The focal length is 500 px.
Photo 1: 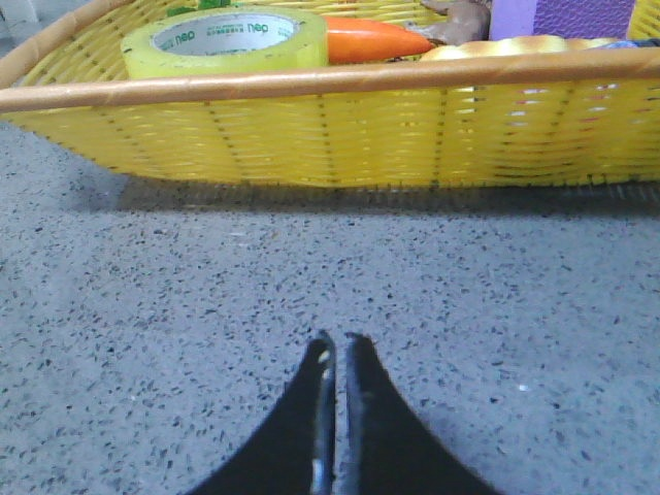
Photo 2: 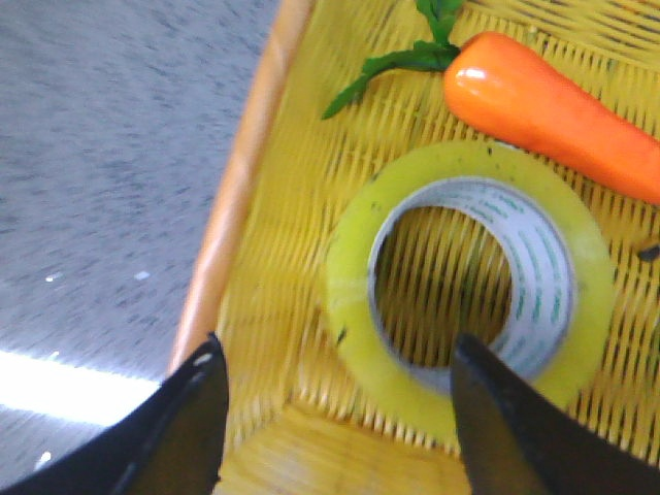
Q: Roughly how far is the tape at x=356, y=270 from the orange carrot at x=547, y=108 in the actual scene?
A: about 12.2 cm
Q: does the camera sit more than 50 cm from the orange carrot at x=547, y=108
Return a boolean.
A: false
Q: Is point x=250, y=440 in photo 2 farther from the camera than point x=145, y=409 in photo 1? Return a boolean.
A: true
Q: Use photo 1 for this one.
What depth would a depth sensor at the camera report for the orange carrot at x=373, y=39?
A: about 33.9 cm
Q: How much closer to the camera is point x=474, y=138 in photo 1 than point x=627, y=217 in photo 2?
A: 5.7 cm
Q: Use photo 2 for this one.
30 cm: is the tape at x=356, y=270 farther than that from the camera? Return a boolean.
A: false
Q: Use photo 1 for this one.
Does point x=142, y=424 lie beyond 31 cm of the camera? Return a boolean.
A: false
